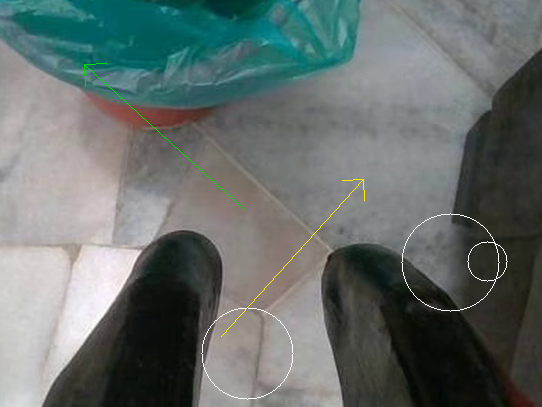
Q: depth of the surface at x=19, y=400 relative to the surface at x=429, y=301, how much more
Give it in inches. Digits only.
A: 20.7
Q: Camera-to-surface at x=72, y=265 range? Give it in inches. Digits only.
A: 24.8
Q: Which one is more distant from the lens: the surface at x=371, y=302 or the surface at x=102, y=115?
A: surface at x=102, y=115
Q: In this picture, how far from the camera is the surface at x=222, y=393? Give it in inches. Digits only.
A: 25.4
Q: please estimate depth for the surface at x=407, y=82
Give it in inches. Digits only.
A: 28.7
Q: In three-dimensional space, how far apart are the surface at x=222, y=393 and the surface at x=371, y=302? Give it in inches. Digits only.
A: 23.9
